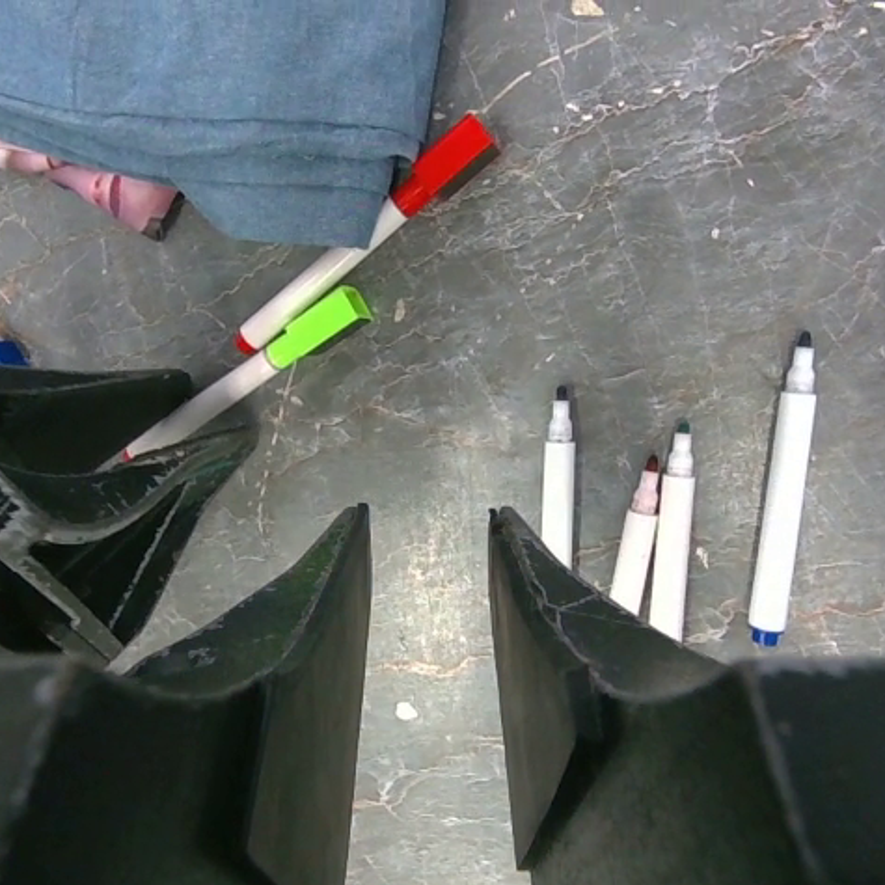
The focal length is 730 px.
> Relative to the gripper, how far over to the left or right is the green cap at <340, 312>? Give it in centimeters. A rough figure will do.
The lateral shift required before the jaws line up with the green cap at <340, 312> is 3 cm left.
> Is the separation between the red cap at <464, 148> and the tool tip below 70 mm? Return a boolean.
false
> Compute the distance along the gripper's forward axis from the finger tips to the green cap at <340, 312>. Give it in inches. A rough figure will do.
Along the gripper's pointing direction, the green cap at <340, 312> lies ahead of the fingertips by 4 in.
